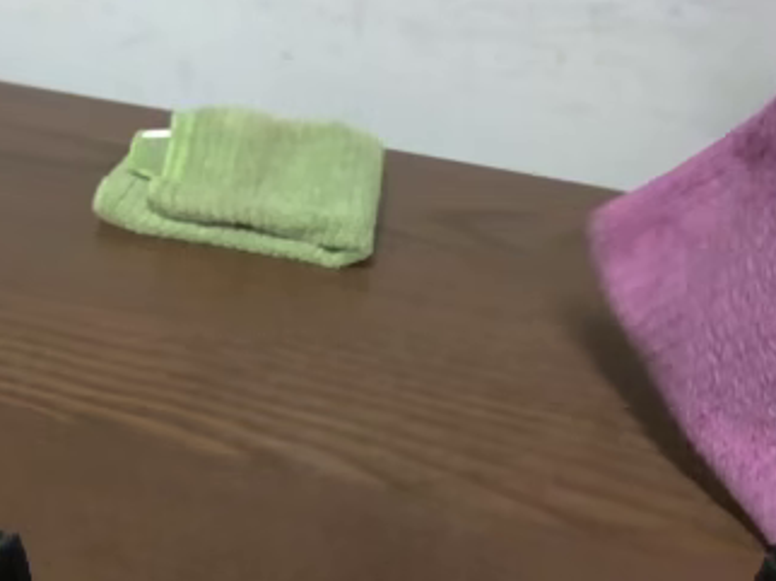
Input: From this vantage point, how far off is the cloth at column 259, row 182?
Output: 0.482 meters
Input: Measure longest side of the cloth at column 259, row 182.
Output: 0.160 meters
